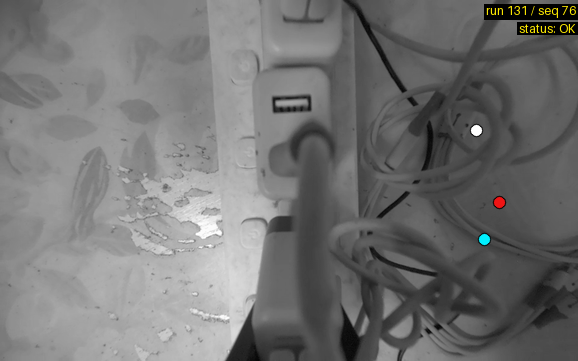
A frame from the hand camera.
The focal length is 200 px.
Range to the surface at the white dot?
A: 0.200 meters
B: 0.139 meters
B
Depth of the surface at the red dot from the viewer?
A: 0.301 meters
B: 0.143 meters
B
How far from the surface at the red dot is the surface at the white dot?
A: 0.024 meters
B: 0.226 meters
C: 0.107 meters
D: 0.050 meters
D
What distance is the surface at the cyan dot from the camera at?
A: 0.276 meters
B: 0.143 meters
B
